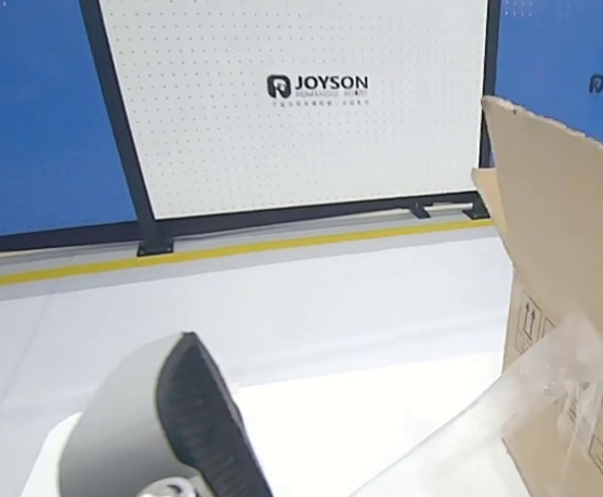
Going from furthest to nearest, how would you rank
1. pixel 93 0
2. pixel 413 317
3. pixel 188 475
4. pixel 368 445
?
pixel 93 0 → pixel 413 317 → pixel 368 445 → pixel 188 475

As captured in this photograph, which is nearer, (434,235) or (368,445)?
(368,445)

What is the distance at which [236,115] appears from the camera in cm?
227.4

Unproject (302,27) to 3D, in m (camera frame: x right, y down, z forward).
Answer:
(0.015, -0.826, 2.189)

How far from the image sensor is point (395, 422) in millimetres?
441

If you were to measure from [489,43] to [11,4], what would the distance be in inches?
67.19

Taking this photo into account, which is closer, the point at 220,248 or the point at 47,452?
the point at 47,452

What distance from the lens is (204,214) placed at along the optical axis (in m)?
2.398

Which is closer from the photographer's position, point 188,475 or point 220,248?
point 188,475

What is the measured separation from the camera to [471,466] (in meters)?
0.381

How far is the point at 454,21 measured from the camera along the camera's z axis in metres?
2.233

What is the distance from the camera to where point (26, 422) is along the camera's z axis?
1.453 meters

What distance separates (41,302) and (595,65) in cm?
249.8

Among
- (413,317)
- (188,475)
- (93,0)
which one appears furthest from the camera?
(93,0)

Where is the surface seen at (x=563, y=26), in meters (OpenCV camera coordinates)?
(1.140, -1.015, 2.272)

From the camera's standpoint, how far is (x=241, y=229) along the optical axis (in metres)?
2.506

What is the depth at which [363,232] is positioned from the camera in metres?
2.397

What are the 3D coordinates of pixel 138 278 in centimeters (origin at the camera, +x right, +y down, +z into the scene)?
(-59.3, 12.2, 216.6)

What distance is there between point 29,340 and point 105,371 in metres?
0.340

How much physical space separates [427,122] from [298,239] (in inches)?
30.17

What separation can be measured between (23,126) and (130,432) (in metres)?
2.316

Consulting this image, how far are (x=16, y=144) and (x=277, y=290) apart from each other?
3.374 ft

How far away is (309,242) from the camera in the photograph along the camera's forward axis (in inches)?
92.46
